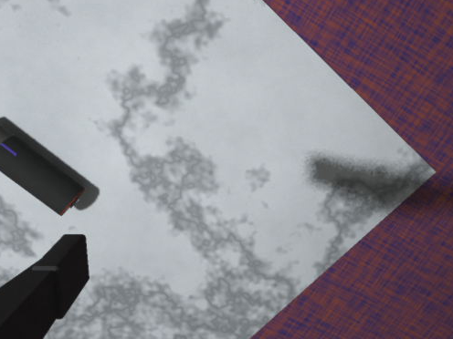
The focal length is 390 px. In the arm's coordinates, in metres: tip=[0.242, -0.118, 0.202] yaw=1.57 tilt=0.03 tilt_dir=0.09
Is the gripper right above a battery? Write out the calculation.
Battery: at (24, 165)
Going straight down, the gripper lands at: (262, 131)
Error right in the image ~ -0.140 m
Error up in the image ~ -0.016 m
Image right, in the arm's axes = (cos(yaw), sin(yaw)) = (cos(1.57), sin(1.57)) = (0.001, 1.000)
Image up, in the arm's axes = (-sin(yaw), cos(yaw)) = (-1.000, 0.001)
Move = error right * image right + error up * image up = -0.140 * (0.001, 1.000) + (-0.016) * (-1.000, 0.001) = (0.016, -0.140) m
New position = tip + move = (0.242, -0.118) + (0.016, -0.140) = (0.258, -0.258) m
Length of the move = sqrt(0.016**2 + (-0.140)**2) = 0.141 m
Lined up (within 0.02 m)? 0.141 >= 0.02, so no
